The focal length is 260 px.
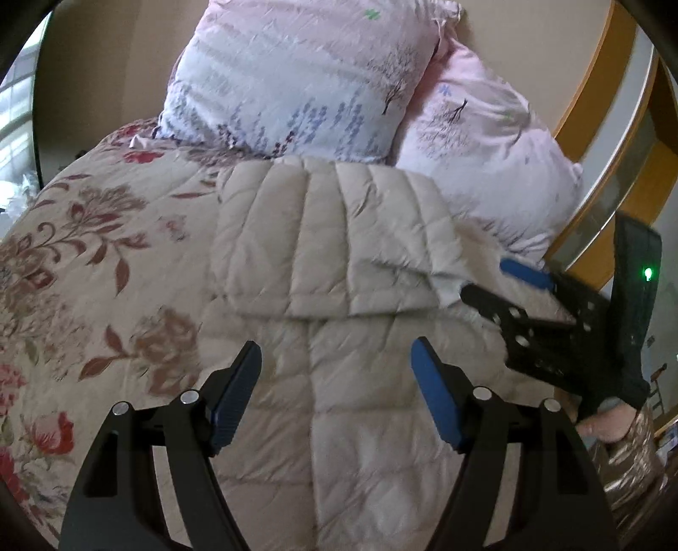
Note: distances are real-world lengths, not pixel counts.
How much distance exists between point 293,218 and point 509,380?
0.878 feet

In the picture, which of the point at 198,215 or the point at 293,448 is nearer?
the point at 293,448

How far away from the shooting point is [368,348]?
18.6 cm

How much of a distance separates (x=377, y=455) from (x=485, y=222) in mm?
442

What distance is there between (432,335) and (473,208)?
0.986 feet

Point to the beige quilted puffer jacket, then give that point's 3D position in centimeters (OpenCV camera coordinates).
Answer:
(321,263), at (-1.2, -1.0, 19.5)

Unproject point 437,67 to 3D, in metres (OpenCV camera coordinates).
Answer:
(0.173, -0.365, 0.324)

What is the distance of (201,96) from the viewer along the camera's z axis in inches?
10.75

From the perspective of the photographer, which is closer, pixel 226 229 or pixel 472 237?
pixel 226 229

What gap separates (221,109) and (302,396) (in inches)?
14.64

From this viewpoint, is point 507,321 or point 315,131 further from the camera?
point 315,131

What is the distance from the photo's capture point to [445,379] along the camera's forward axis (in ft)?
0.266

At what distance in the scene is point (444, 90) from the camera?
33.7 cm

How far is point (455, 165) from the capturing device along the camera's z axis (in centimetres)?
37.7

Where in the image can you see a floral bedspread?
(85, 237)

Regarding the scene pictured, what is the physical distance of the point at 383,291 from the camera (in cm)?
20.2

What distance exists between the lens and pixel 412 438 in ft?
0.494

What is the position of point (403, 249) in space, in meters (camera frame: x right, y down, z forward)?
(0.056, -0.024, 0.223)

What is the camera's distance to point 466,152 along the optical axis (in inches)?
14.56
